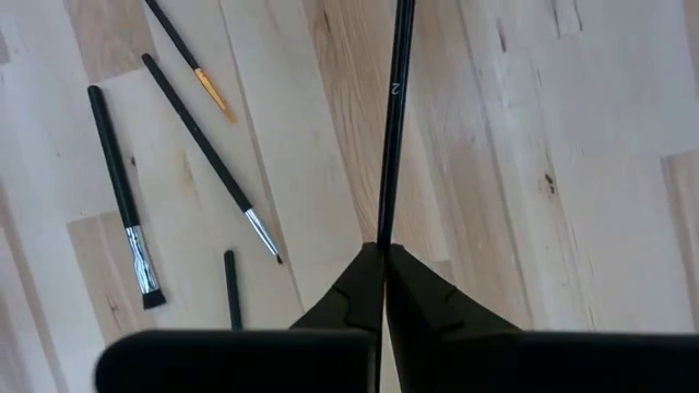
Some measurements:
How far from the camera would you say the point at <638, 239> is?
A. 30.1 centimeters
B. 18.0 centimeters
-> B. 18.0 centimeters
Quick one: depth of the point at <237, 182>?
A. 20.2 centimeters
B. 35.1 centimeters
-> A. 20.2 centimeters
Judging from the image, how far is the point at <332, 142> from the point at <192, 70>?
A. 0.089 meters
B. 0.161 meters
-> A. 0.089 meters
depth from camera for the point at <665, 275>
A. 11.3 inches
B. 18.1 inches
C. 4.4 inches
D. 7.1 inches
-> D. 7.1 inches
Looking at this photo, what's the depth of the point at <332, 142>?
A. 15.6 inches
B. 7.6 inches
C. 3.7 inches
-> B. 7.6 inches
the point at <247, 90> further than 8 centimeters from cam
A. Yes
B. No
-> A. Yes
